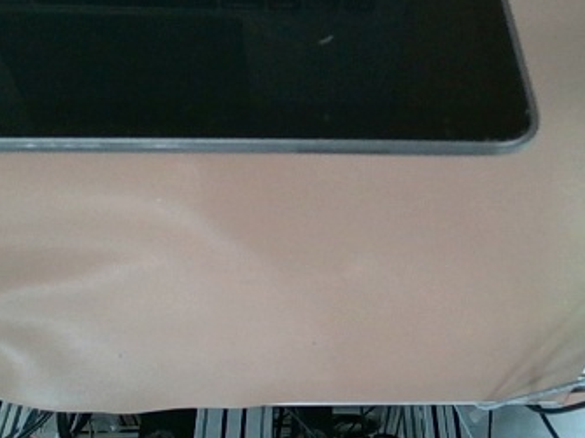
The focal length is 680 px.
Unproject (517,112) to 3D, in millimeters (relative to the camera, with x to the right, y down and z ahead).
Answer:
(46, -22, 135)

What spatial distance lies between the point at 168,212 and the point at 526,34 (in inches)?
9.84

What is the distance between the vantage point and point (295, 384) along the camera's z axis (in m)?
0.634

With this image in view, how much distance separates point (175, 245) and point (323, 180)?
0.400 feet

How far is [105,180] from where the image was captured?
0.437 meters

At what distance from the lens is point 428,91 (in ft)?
0.459

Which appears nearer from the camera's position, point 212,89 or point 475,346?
point 212,89

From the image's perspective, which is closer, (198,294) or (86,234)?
(86,234)

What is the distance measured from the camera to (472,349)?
23.02 inches

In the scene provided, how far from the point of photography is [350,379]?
24.57 inches

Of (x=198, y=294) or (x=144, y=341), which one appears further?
(x=144, y=341)

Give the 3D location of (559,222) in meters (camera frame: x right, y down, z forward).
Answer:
(0.186, 0.002, 0.458)

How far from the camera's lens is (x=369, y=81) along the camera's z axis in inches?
5.62

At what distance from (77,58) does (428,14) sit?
0.079m

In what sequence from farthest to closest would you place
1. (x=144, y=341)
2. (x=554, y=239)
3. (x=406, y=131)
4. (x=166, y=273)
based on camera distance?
(x=144, y=341) > (x=166, y=273) > (x=554, y=239) > (x=406, y=131)

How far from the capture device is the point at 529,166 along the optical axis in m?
0.419

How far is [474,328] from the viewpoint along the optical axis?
21.98 inches

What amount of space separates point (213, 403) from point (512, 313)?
301mm

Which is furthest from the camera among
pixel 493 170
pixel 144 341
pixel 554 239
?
pixel 144 341

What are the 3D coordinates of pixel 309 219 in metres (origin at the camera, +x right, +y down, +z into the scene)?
(0.012, 0.000, 0.460)

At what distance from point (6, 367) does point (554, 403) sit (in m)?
0.522

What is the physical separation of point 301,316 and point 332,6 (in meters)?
0.409

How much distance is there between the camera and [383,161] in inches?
16.52
